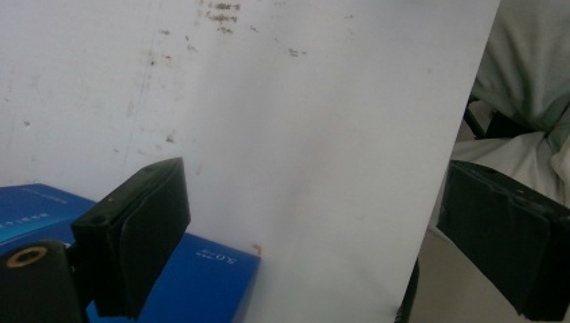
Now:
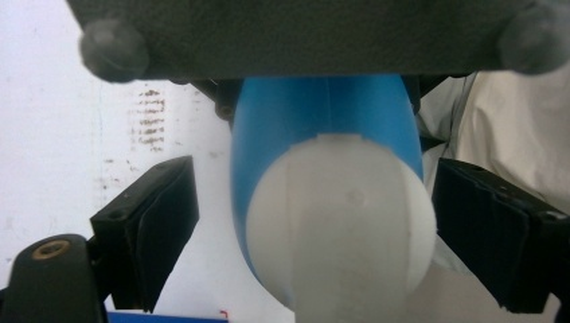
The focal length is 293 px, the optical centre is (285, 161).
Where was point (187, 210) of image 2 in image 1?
on the gripper
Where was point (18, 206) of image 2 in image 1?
[48, 63]
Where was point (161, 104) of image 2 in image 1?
out of view
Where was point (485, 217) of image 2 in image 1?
on the gripper
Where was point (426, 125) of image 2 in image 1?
[531, 104]
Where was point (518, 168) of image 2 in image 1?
out of view
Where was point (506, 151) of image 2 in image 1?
out of view
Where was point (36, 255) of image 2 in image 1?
on the gripper
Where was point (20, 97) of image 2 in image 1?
out of view
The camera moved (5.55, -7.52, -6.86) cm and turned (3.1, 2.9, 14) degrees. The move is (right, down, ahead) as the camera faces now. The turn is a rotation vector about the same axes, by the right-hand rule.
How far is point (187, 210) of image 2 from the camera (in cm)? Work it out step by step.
In image 1: it moves with the camera, so can't triangulate
Depth by eye ≈ 11.5 cm
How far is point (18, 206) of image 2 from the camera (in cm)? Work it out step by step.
In image 1: (48, 63)
Lens distortion: small
Without the rotation = (48, 63) rotated by (-3.1, -2.9, -14) degrees = (10, 140)
Disparity in y = 140 − 206 = -66 px
Pixels from centre = 140 − 161 = -21 px
Depth = (focal length × move down − pixels from centre × move ahead) ÷ disparity = (293 × (-7.52) − (-21) × (-6.86)) ÷ (-66) = (-2203.36 − 144.06) ÷ (-66) = -2347.42 ÷ (-66) = 35.6 cm
